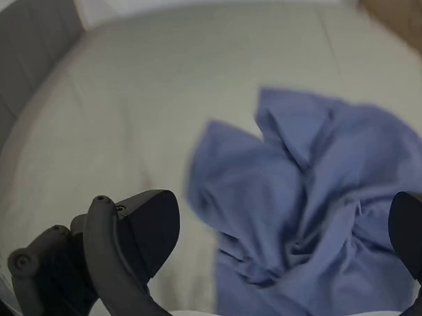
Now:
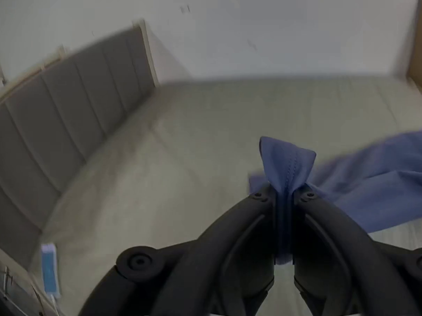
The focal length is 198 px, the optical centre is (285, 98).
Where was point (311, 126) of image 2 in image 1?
[219, 42]
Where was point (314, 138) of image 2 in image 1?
[217, 53]
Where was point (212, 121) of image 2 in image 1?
[118, 49]
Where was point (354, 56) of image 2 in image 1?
out of view
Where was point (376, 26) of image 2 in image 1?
out of view
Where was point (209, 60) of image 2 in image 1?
out of view
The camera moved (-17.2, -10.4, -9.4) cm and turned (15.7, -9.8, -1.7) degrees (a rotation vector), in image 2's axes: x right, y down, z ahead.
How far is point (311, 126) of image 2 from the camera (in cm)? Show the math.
In image 1: (219, 42)
Lens distortion: too large to triangulate
Depth ~ 64.4 cm
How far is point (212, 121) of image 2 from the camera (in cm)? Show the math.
In image 1: (118, 49)
Lens distortion: too large to triangulate
Depth ~ 66.8 cm
